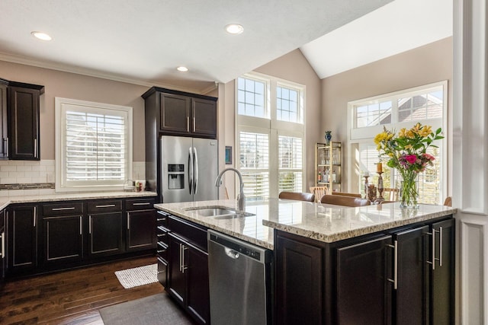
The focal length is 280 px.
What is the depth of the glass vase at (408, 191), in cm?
200.6
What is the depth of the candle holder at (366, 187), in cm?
398.2
